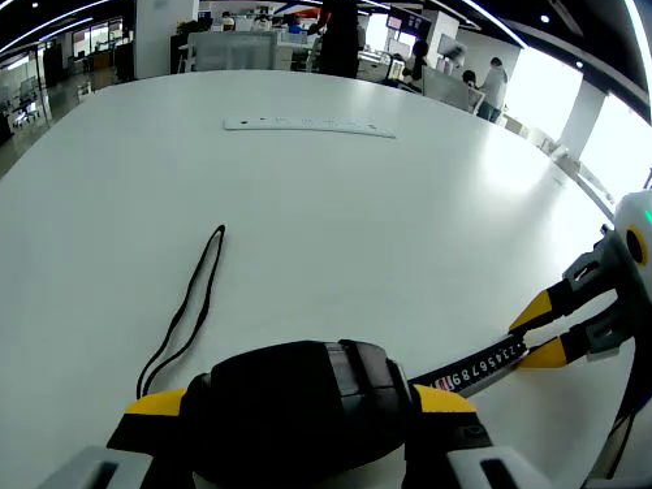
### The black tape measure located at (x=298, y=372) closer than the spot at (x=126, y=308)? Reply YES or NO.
YES

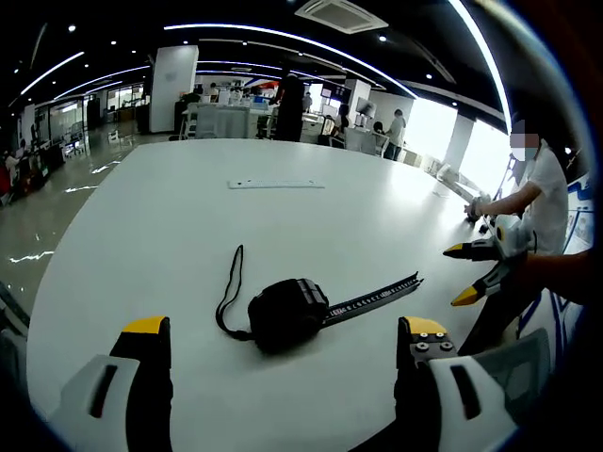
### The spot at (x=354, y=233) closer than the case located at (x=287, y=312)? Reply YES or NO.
NO

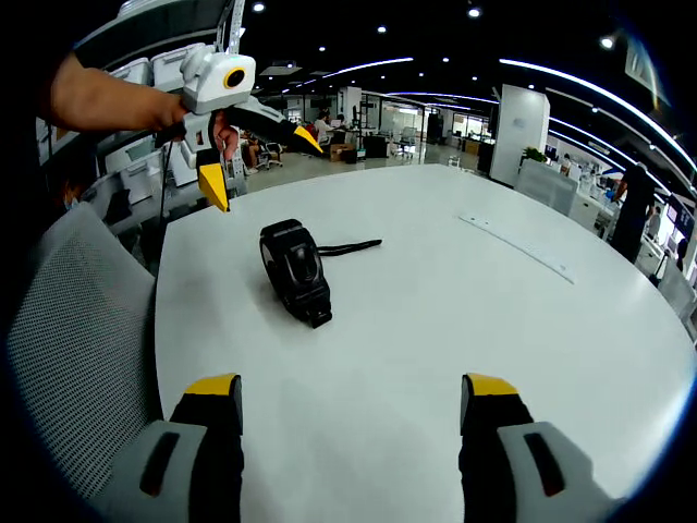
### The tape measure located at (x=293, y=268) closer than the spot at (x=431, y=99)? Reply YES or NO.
YES

